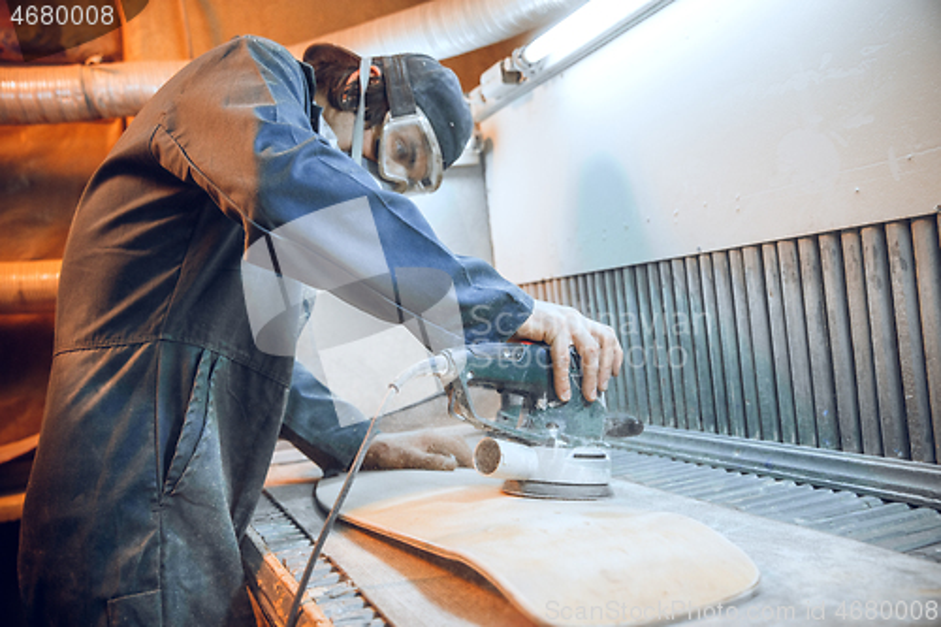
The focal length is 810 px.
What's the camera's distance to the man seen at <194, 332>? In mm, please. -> ~1178mm.
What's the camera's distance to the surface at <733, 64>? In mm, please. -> ~1492mm.
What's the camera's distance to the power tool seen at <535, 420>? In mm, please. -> ~1303mm.
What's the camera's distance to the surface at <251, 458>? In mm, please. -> ~1265mm.
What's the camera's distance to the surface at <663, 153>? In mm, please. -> ~1698mm.
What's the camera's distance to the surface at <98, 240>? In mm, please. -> ~1171mm.
